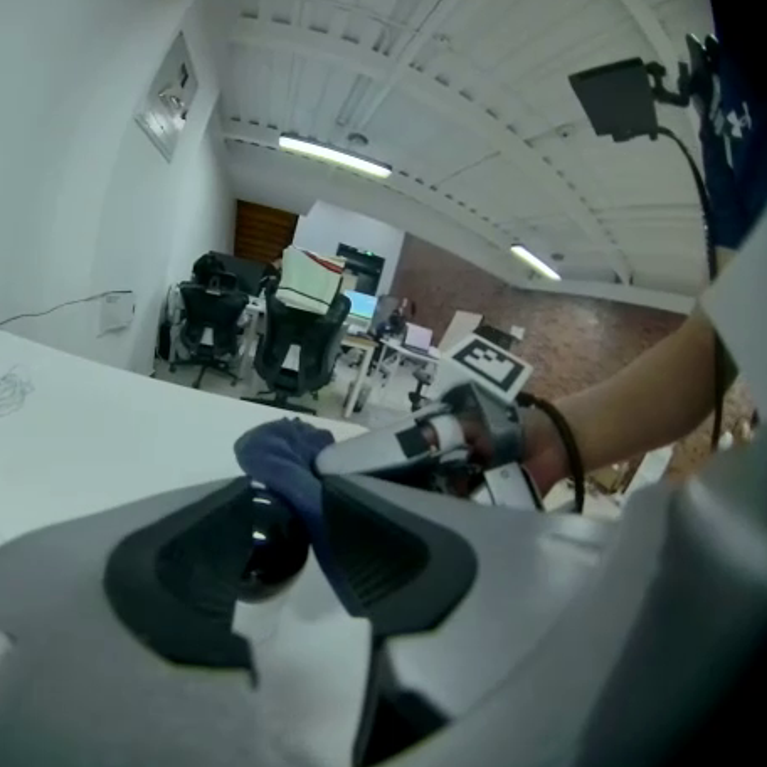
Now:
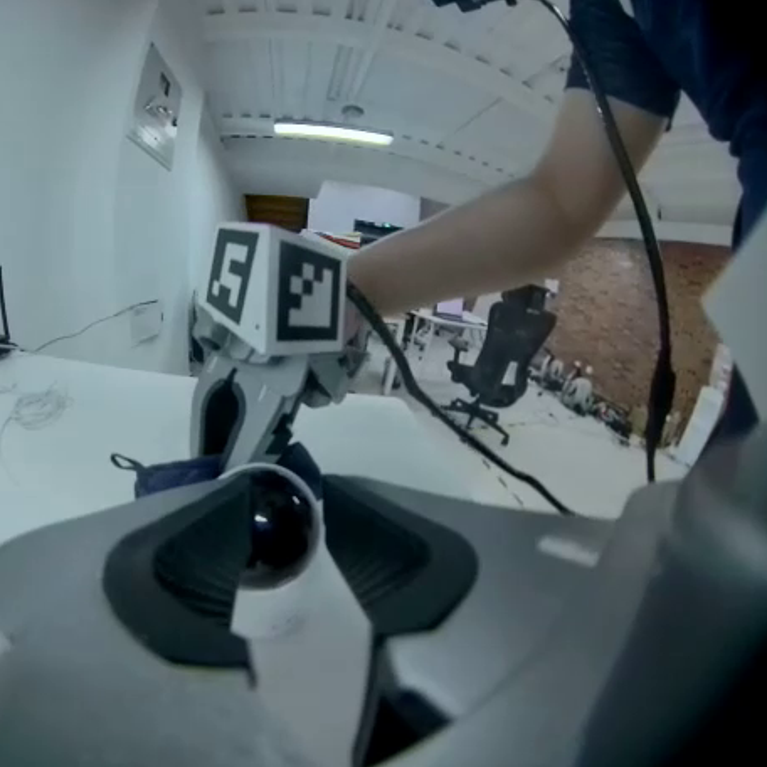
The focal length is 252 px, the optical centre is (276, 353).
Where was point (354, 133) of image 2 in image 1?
[354, 161]
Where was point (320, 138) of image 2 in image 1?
[320, 159]
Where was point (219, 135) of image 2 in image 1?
[224, 136]
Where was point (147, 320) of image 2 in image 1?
[117, 310]
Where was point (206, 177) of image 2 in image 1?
[202, 175]
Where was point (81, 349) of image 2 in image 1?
[46, 330]
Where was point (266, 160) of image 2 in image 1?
[265, 170]
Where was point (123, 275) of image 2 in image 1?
[102, 259]
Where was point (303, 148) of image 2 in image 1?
[302, 166]
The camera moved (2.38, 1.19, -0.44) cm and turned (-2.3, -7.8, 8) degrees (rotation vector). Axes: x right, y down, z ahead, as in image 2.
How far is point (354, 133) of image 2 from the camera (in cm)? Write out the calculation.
In image 1: (354, 161)
Lens distortion: too large to triangulate
Estimated depth: about 191.5 cm
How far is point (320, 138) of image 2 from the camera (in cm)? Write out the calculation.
In image 1: (320, 159)
Lens distortion: too large to triangulate
Estimated depth: about 262.7 cm
